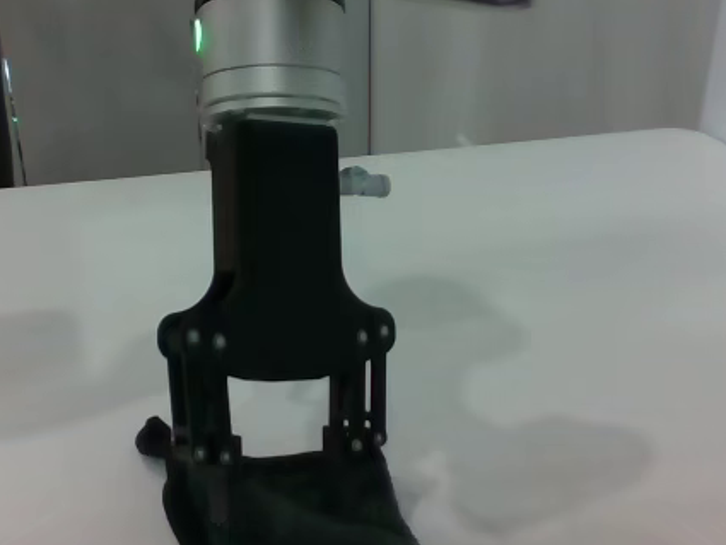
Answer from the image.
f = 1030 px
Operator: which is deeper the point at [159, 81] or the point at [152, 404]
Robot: the point at [159, 81]
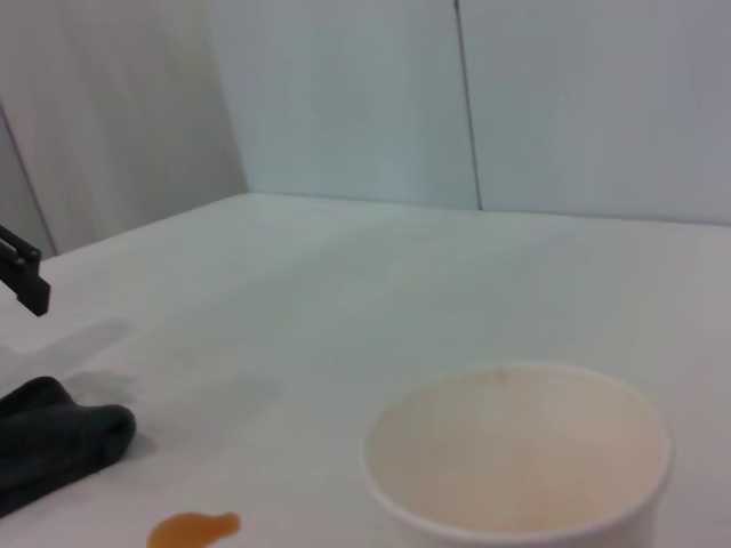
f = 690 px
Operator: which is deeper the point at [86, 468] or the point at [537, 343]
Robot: the point at [537, 343]
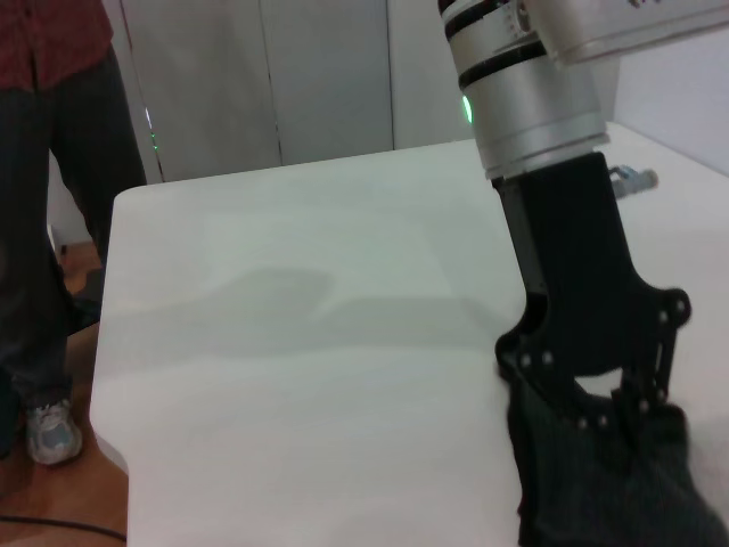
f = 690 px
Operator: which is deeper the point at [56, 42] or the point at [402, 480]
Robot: the point at [56, 42]
